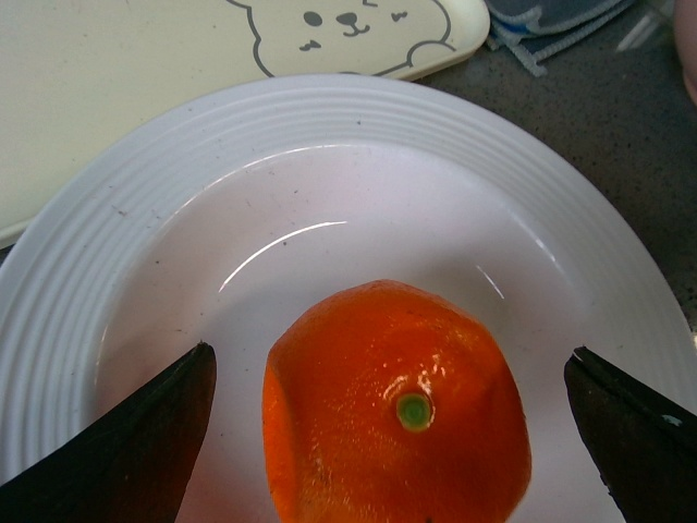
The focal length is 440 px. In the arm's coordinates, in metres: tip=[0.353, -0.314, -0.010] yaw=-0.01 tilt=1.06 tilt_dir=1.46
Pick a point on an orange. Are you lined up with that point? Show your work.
Orange: pixel (393, 416)
Going straight down, the gripper lands at: (385, 359)
Error right in the image: about -0.001 m
Error up in the image: about -0.014 m
Image right, in the arm's axes = (cos(yaw), sin(yaw)) = (cos(-0.01), sin(-0.01)) = (1.000, -0.010)
Image up, in the arm's axes = (-sin(yaw), cos(yaw)) = (0.010, 1.000)
Move = error right * image right + error up * image up = -0.001 * (1.000, -0.010) + (-0.014) * (0.010, 1.000) = (-0.001, -0.014) m
Target = tip + move = (0.353, -0.314) + (-0.001, -0.014) = (0.352, -0.328) m
Distance to move = sqrt((-0.001)^2 + (-0.014)^2) = 0.014 m
Lined up (within 0.02 m)? 0.014 < 0.02, so yes
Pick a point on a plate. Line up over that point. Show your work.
Plate: pixel (272, 195)
Going straight down, the gripper lands at: (385, 359)
Error right in the image: about -0.031 m
Error up in the image: about 0.066 m
Image right, in the arm's axes = (cos(yaw), sin(yaw)) = (cos(-0.01), sin(-0.01)) = (1.000, -0.010)
Image up, in the arm's axes = (-sin(yaw), cos(yaw)) = (0.010, 1.000)
Move = error right * image right + error up * image up = -0.031 * (1.000, -0.010) + 0.066 * (0.010, 1.000) = (-0.030, 0.066) m
Target = tip + move = (0.353, -0.314) + (-0.030, 0.066) = (0.323, -0.248) m
Distance to move = sqrt((-0.030)^2 + 0.066^2) = 0.072 m
Lined up to begin with (within 0.02 m)? 0.072 >= 0.02, so no
